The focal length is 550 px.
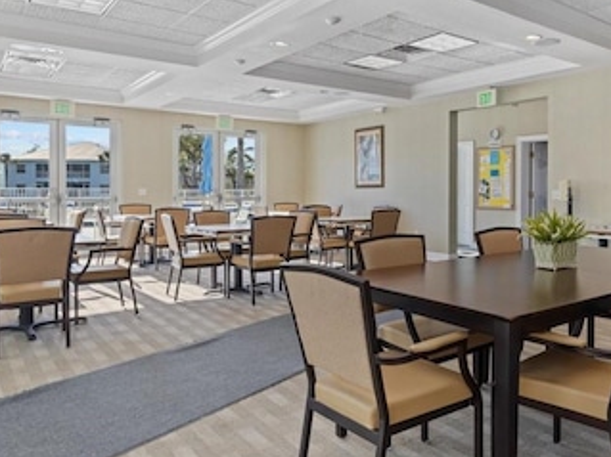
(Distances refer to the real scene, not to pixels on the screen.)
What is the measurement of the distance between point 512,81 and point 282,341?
4.87 meters

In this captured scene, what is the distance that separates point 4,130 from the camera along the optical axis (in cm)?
984

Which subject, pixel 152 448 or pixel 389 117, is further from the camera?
pixel 389 117

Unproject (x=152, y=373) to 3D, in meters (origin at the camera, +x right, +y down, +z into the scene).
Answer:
(-0.96, 0.94, 3.85)

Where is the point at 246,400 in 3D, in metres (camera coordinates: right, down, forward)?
(-0.32, 0.98, 3.32)

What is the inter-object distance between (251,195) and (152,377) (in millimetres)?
8558

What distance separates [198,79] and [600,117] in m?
5.29

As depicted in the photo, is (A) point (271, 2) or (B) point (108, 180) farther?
(B) point (108, 180)

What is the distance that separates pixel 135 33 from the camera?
6.33 metres

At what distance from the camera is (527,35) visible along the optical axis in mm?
5013

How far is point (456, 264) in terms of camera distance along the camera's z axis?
3083 mm

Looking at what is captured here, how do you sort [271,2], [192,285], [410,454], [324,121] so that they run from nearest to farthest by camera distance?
[410,454], [271,2], [192,285], [324,121]

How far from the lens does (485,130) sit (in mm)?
10093

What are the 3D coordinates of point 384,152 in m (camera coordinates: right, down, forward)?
(1.50, -1.44, 10.12)

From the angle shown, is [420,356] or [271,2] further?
[271,2]

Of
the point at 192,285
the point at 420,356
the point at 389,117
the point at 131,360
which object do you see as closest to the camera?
the point at 420,356

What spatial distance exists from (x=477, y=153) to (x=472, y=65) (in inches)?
130

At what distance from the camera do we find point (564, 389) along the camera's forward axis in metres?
1.94

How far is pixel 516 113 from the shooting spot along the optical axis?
31.1 ft

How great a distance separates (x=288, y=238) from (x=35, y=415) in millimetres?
3344

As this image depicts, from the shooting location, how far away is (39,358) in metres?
4.33

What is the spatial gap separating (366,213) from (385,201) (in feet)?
2.30

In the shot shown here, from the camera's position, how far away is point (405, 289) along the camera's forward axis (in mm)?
2324
